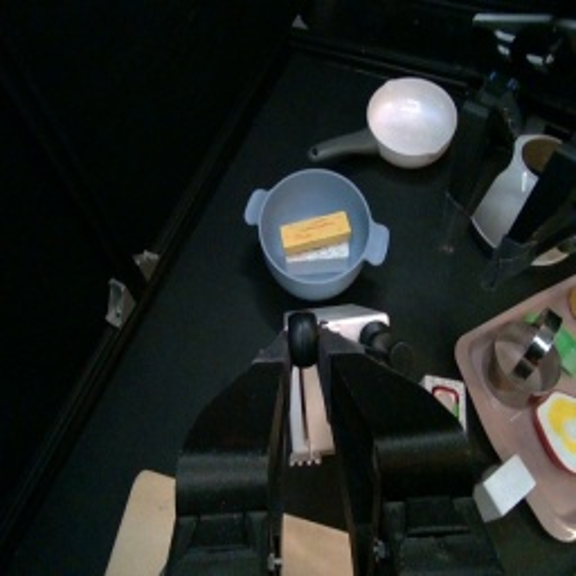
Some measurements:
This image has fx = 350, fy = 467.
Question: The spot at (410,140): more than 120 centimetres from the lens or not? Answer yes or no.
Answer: no

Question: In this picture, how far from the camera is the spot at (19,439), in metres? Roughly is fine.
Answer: 0.32 metres

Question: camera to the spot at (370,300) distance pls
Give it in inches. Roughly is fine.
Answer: 15 inches

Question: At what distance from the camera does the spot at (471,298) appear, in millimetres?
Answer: 382 millimetres

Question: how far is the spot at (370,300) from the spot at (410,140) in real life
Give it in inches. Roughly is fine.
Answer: 8 inches

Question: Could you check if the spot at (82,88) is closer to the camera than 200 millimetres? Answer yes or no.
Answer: no

